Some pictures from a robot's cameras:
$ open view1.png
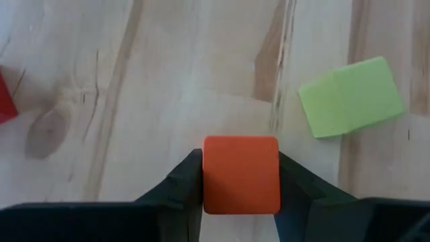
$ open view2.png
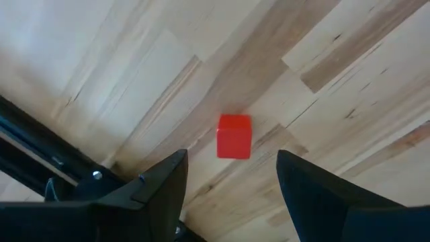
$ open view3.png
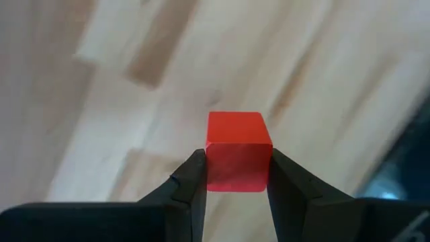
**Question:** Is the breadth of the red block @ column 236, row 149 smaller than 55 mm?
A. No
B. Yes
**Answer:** B. Yes

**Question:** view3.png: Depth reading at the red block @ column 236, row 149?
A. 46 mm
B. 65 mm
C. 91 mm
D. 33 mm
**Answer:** C. 91 mm

